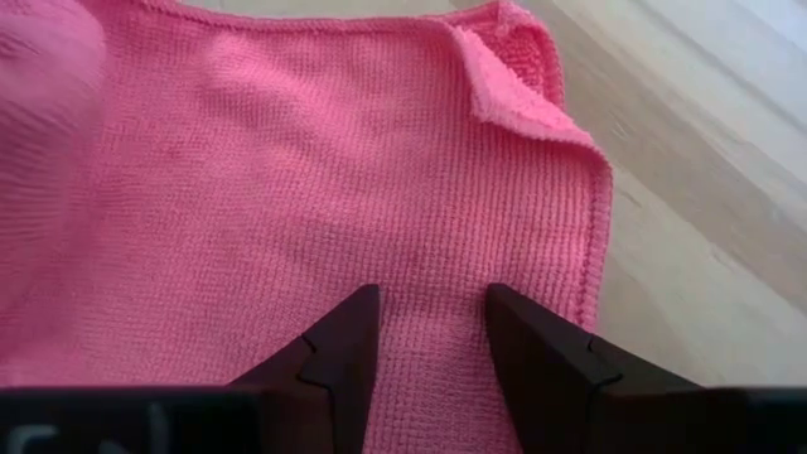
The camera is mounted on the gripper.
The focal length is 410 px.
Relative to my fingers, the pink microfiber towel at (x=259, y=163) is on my left.
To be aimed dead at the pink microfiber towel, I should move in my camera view up.
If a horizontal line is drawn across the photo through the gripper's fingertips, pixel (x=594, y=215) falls above it.
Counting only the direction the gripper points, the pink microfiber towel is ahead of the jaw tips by 24 mm.
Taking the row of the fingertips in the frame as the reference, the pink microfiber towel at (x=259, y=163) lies above it.
